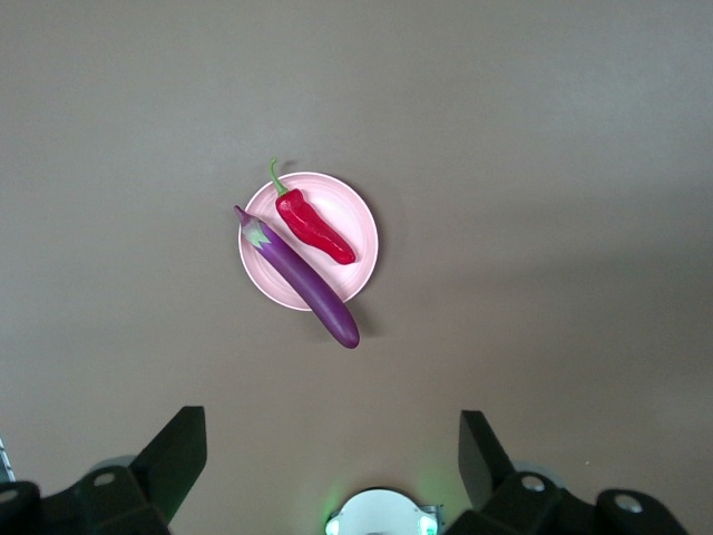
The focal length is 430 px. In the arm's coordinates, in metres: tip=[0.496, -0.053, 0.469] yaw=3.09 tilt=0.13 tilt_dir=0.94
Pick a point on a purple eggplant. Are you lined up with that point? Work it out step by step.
Purple eggplant: pixel (301, 275)
Going straight down, the gripper lands at: (375, 253)
Gap right in the image ≈ -0.100 m
Gap up in the image ≈ -0.025 m
Image right, in the arm's axes = (cos(yaw), sin(yaw)) = (cos(3.09), sin(3.09)) = (-0.999, 0.052)
Image up, in the arm's axes = (-sin(yaw), cos(yaw)) = (-0.052, -0.999)
Move = gap right × image right + gap up × image up = -0.100 × (-0.999, 0.052) + (-0.025) × (-0.052, -0.999) = (0.101, 0.020) m
New position = tip + move = (0.496, -0.053) + (0.101, 0.020) = (0.597, -0.033) m
Length of the move = √(0.101² + 0.020²) = 0.103 m
Lined up (within 0.02 m)? 0.103 ≥ 0.02, so no
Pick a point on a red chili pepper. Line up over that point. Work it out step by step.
Red chili pepper: pixel (303, 220)
Going straight down, the gripper lands at: (375, 253)
Gap right in the image ≈ -0.096 m
Gap up in the image ≈ 0.049 m
Image right, in the arm's axes = (cos(yaw), sin(yaw)) = (cos(3.09), sin(3.09)) = (-0.999, 0.052)
Image up, in the arm's axes = (-sin(yaw), cos(yaw)) = (-0.052, -0.999)
Move = gap right × image right + gap up × image up = -0.096 × (-0.999, 0.052) + 0.049 × (-0.052, -0.999) = (0.093, -0.054) m
New position = tip + move = (0.496, -0.053) + (0.093, -0.054) = (0.589, -0.107) m
Length of the move = √(0.093² + (-0.054)²) = 0.108 m
Already lined up (within 0.02 m)? 0.108 ≥ 0.02, so no
